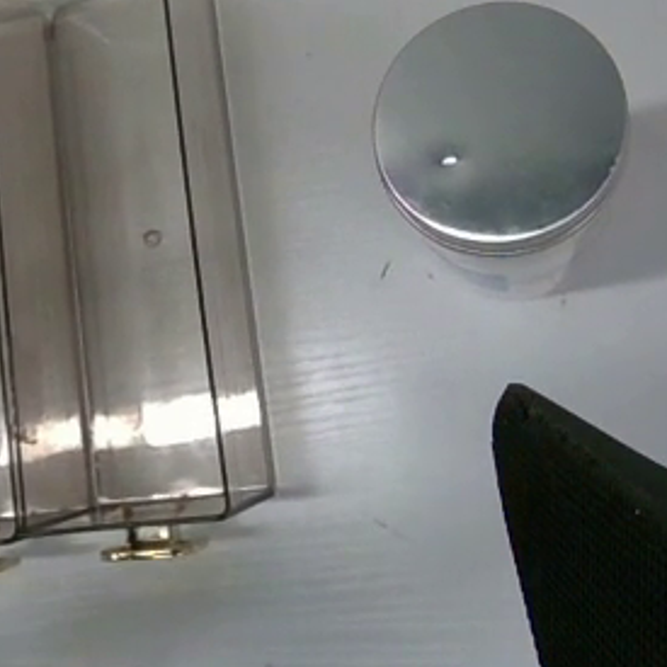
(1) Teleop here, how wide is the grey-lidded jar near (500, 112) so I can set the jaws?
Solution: About 0.057 metres, judging by the image.
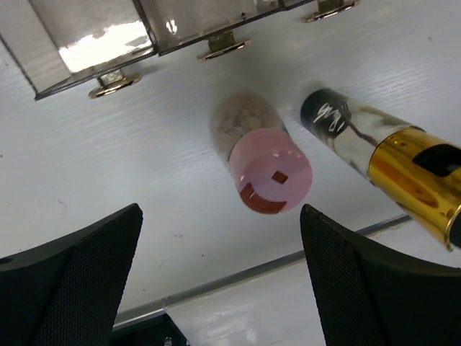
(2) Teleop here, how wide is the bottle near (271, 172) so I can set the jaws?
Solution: About 0.045 metres, judging by the image.
